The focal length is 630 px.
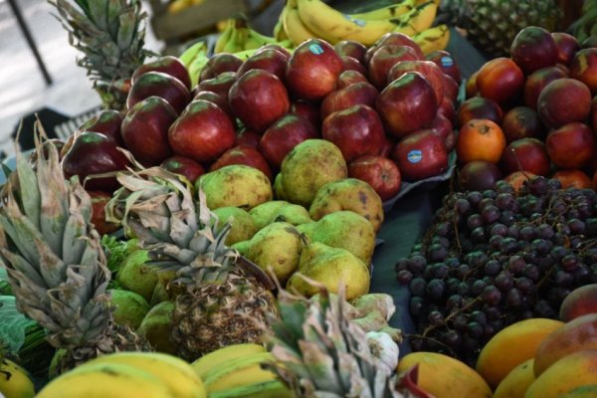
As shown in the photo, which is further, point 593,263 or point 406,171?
point 406,171

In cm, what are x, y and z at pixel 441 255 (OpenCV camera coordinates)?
(43, 17, 190)

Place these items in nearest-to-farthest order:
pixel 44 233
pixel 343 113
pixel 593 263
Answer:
pixel 44 233
pixel 593 263
pixel 343 113

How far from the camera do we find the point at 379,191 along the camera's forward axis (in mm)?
2348

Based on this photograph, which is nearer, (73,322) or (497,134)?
(73,322)

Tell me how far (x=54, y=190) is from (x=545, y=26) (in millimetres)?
3597

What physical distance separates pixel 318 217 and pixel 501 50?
2443mm

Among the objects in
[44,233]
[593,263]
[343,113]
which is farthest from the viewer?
[343,113]

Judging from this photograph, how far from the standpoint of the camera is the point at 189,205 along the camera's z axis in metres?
1.40

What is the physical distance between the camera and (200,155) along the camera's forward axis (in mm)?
2445

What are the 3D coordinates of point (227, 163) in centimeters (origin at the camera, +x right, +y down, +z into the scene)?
(-27, -13, 239)

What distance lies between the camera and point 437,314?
1.68m

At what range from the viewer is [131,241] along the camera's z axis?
2.09 metres

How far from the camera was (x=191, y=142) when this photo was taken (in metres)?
2.40

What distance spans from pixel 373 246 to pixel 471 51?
2329 millimetres

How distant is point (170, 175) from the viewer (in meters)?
1.41

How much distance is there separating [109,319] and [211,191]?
3.01ft

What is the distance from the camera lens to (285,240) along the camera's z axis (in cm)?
184

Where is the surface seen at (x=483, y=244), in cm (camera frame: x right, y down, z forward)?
(57, 14, 194)

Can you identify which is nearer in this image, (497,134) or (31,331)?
(31,331)

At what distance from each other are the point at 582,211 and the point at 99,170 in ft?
5.63

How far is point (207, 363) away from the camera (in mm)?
1170

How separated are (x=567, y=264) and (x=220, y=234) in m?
0.90
